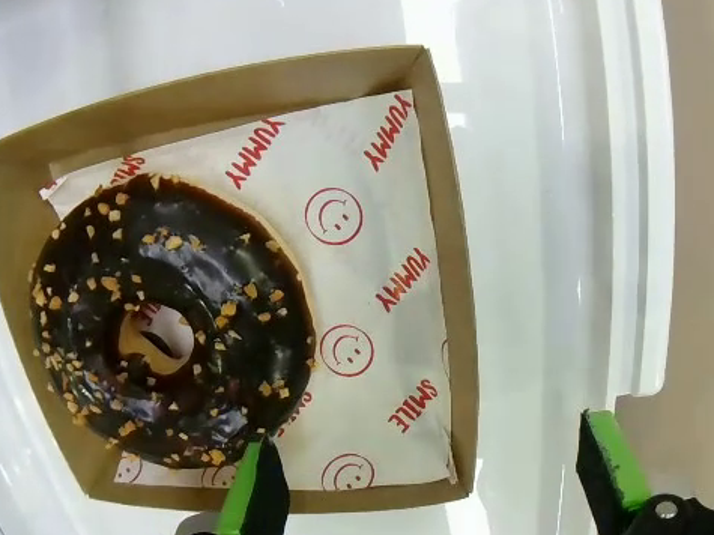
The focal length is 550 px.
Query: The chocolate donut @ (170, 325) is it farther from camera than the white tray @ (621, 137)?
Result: yes
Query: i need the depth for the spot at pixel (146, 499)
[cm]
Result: 17.3 centimeters
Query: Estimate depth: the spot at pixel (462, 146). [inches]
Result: 6.0 inches
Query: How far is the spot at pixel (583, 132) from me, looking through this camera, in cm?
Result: 14.4 centimeters
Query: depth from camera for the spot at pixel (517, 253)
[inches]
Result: 6.4 inches
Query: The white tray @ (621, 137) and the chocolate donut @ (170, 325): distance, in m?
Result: 0.144 meters
